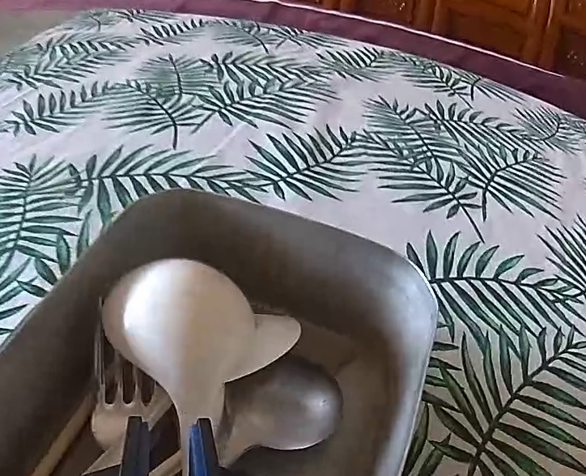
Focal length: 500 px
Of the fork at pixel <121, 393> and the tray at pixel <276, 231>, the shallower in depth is the fork.
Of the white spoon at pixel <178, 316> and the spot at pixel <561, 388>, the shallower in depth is the white spoon at pixel <178, 316>.
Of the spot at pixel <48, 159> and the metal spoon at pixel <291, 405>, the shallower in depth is the metal spoon at pixel <291, 405>.
